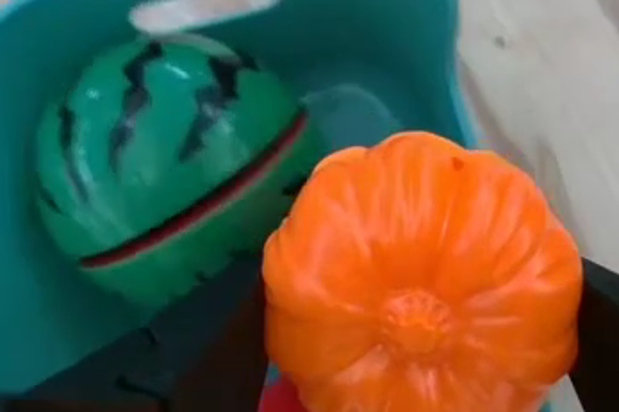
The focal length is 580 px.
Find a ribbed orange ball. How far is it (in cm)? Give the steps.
Location: (418, 293)
Edge pixels: (264, 248), (577, 345)
Apparent size = √((577 - 264)² + (345 - 248)²) = 328 px
Actual size ≈ 5.1 cm
Distance from the camera = focal length · actual size / apparent size = 580 · 5.1 / 328 = 9.0 cm
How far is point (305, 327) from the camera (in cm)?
8.5
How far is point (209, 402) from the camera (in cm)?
7.3
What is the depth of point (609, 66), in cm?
16.2
